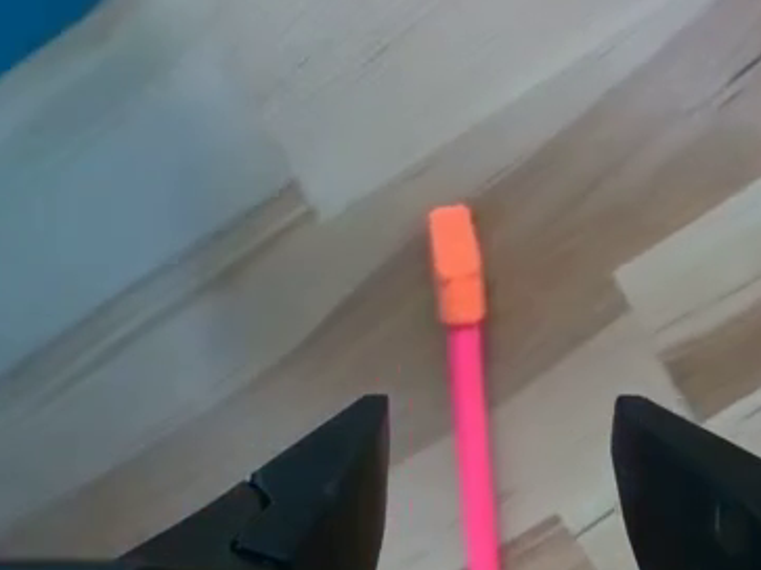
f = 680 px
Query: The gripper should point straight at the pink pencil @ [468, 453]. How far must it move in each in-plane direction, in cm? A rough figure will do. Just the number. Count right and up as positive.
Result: [-1, -3]
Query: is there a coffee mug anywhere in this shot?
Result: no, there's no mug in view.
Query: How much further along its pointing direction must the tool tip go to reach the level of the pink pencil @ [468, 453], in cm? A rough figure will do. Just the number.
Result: 4
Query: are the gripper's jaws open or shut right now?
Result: open, not holding anything
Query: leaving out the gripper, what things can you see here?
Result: a pink pencil with an orange eraser cap, a wood-look surface, and something blue in the corner
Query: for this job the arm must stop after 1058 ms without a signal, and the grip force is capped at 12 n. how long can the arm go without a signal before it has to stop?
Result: it has to stop after 1058 ms without a signal.
